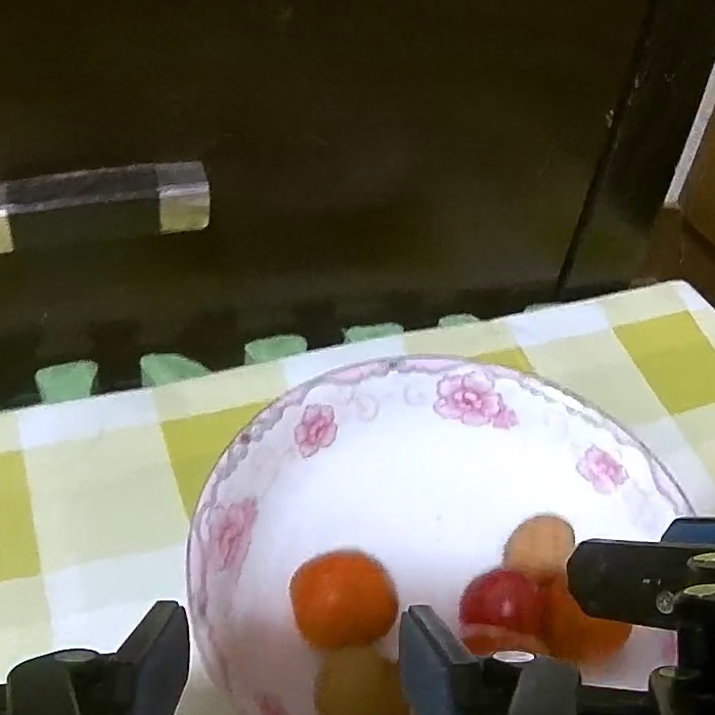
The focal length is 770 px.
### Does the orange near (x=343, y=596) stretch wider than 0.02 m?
yep

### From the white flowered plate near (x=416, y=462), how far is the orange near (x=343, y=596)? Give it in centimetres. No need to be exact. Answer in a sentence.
The real-world distance between the white flowered plate near (x=416, y=462) and the orange near (x=343, y=596) is approximately 8 cm.

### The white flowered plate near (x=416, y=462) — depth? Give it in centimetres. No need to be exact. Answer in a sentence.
In this image, the depth of the white flowered plate near (x=416, y=462) is roughly 29 cm.

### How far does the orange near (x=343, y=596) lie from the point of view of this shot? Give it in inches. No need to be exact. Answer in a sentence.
The distance from the camera to the orange near (x=343, y=596) is 9 in.

